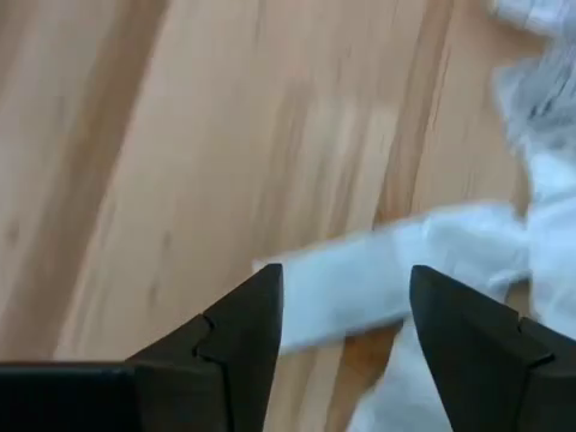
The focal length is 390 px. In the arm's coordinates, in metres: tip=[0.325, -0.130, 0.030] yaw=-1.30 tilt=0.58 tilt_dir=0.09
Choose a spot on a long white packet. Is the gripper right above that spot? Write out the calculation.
Long white packet: at (379, 285)
Where the gripper would land: (334, 289)
Offset right in the image: about 0.015 m
Offset up in the image: about 0.002 m
Image right, in the arm's axes = (cos(yaw), sin(yaw)) = (cos(-1.30), sin(-1.30)) = (0.267, -0.964)
Image up, in the arm's axes = (-sin(yaw), cos(yaw)) = (0.964, 0.267)
Move = offset right * image right + offset up * image up = 0.015 * (0.267, -0.964) + 0.002 * (0.964, 0.267) = (0.006, -0.014) m
Goal = tip + move = (0.325, -0.130) + (0.006, -0.014) = (0.331, -0.144) m
Distance to move = sqrt(0.006^2 + (-0.014)^2) = 0.015 m
Lined up (within 0.02 m)? 0.015 < 0.02, so yes
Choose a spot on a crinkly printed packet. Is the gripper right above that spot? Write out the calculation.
Crinkly printed packet: at (573, 89)
Where the gripper would land: (334, 289)
Offset right in the image: about 0.079 m
Offset up in the image: about 0.065 m
Image right, in the arm's axes = (cos(yaw), sin(yaw)) = (cos(-1.30), sin(-1.30)) = (0.267, -0.964)
Image up, in the arm's axes = (-sin(yaw), cos(yaw)) = (0.964, 0.267)
Move = offset right * image right + offset up * image up = 0.079 * (0.267, -0.964) + 0.065 * (0.964, 0.267) = (0.084, -0.059) m
Goal = tip + move = (0.325, -0.130) + (0.084, -0.059) = (0.409, -0.189) m
Distance to move = sqrt(0.084^2 + (-0.059)^2) = 0.103 m
Lined up (within 0.02 m)? 0.103 >= 0.02, so no
